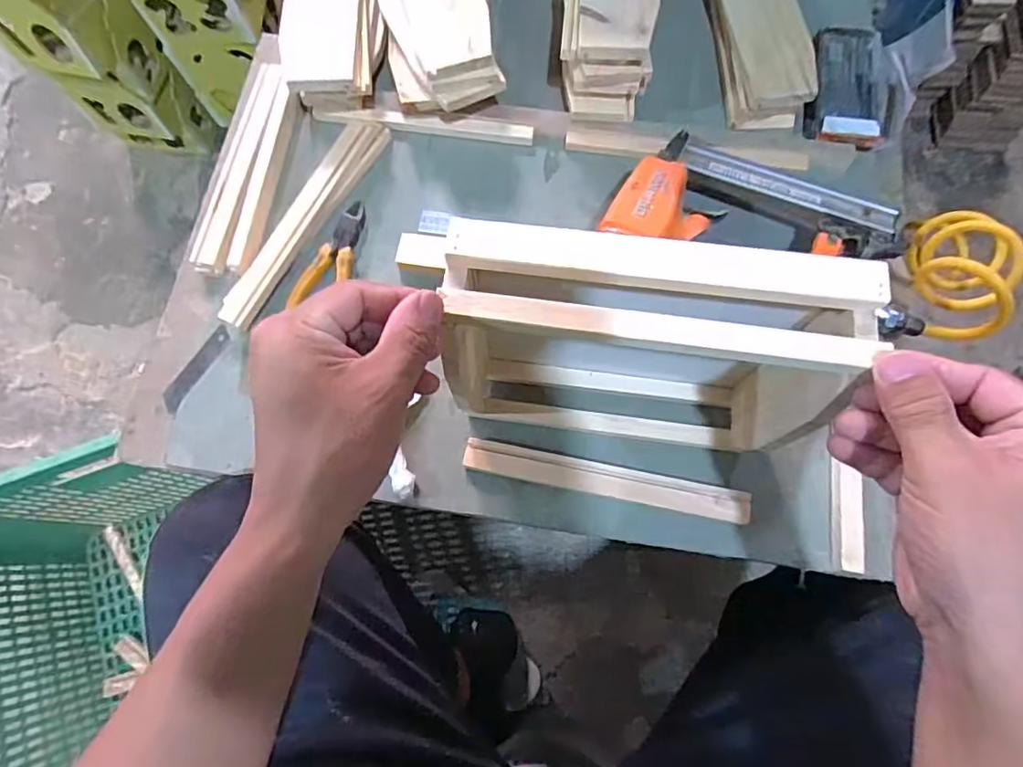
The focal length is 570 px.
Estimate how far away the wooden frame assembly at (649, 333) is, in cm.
38.9
